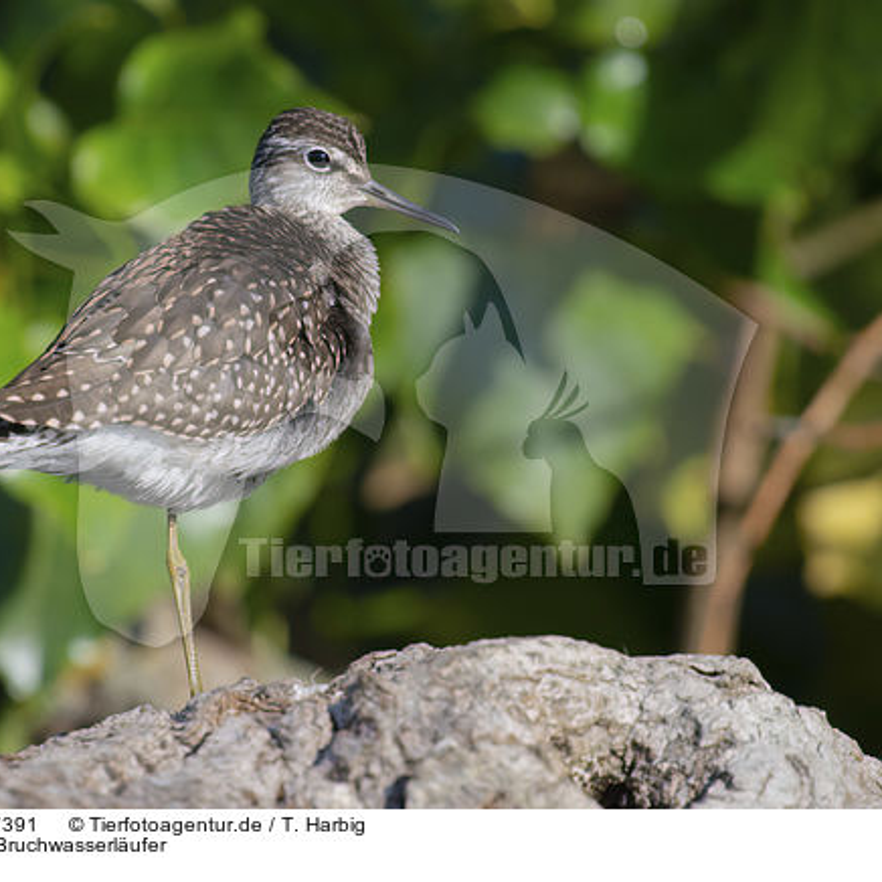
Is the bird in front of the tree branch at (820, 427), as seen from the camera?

yep

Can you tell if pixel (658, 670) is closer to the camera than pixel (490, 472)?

yep

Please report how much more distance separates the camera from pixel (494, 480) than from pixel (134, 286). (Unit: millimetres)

161 mm

